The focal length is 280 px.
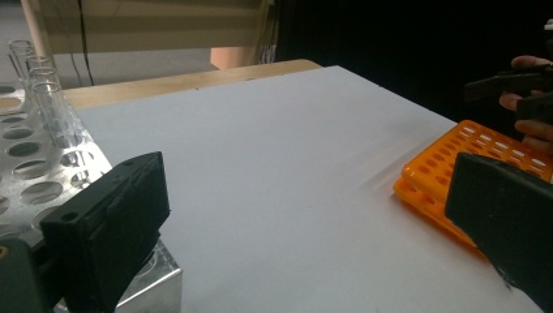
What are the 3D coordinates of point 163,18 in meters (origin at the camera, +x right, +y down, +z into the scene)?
(-0.594, -0.727, 1.486)

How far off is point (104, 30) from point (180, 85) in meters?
1.15

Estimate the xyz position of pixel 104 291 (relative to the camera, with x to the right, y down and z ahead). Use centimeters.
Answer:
(-3.7, 2.9, 6.0)

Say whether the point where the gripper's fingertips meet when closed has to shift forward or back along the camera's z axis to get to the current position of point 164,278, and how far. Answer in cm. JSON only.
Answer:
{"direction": "forward", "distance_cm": 2.8}

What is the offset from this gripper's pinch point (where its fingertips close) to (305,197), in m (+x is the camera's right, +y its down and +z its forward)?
(0.022, 0.043, 0.197)

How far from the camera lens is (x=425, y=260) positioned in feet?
0.88

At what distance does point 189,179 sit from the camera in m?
0.30

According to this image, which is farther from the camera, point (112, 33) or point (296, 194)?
point (112, 33)

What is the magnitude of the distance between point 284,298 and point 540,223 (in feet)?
0.60

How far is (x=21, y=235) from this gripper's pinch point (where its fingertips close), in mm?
142

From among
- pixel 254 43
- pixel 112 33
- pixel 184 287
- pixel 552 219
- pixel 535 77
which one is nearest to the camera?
pixel 552 219

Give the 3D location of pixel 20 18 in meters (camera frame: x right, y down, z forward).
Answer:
(-2.250, -1.210, 2.479)

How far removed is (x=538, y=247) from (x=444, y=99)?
1202mm

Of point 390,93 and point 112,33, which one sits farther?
point 112,33

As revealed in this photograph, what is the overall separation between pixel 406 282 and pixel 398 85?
1.14 metres

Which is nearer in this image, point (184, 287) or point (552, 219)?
point (552, 219)

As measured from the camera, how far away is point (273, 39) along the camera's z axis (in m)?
1.95

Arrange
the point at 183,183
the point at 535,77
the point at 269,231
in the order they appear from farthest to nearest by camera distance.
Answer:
the point at 535,77 > the point at 183,183 > the point at 269,231

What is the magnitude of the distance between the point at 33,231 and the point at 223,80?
46.2cm

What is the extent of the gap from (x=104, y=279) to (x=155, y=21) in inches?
66.55

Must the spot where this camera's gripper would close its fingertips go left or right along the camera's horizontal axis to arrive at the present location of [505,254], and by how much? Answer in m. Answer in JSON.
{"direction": "right", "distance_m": 0.050}

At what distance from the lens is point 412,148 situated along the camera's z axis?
44.4 centimetres

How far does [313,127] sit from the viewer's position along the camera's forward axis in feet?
1.44

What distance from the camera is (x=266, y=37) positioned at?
1914mm

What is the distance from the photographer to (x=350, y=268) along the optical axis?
0.25 m

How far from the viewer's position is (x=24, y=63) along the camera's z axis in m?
0.22

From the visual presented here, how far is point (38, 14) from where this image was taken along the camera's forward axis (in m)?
1.18
